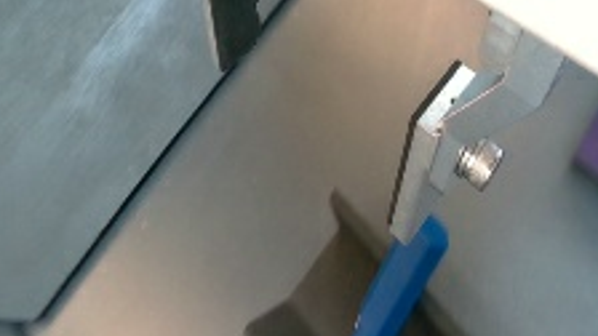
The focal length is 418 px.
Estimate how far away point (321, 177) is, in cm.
31.2
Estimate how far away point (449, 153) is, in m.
0.10
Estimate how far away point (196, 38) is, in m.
0.34
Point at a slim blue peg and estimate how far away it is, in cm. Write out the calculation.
Position in the image: (394, 308)
Opposite edges: (367, 298), (406, 319)
Span in pixels = √((406 − 367)² + (319 − 298)²) = 44 px
Actual span ≈ 2.2 cm
Distance = focal length × actual span ÷ span in pixels = 418 × 2.2 ÷ 44 = 20.9 cm
